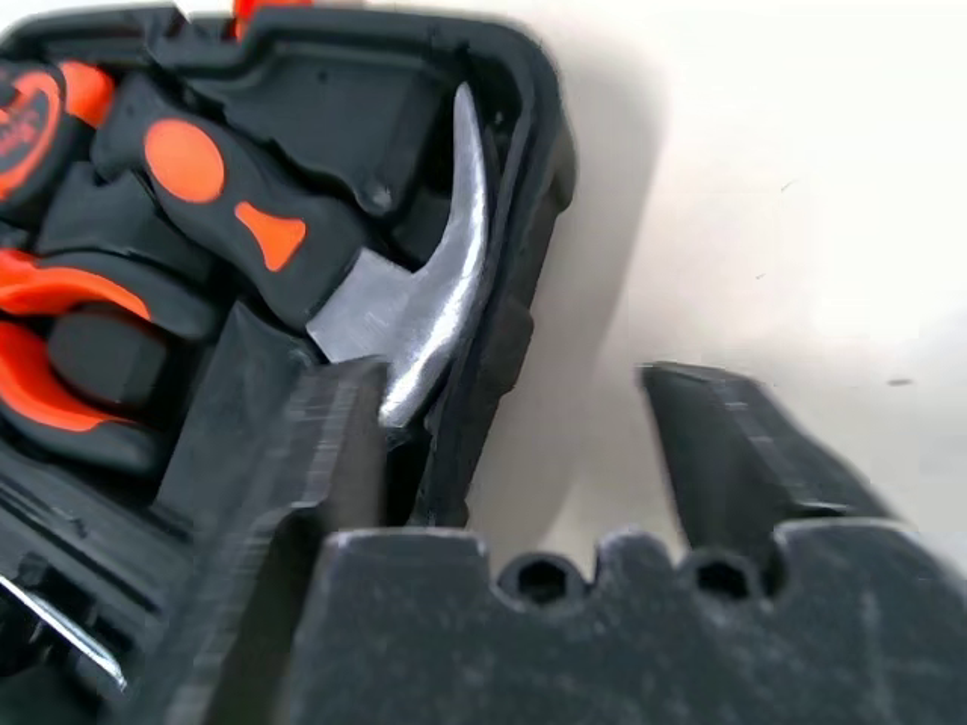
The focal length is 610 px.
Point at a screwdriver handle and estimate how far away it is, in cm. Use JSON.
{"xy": [293, 242], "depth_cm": 14.0}
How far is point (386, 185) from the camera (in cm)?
13.4
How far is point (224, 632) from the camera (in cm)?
6.0
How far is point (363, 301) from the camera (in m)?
0.130
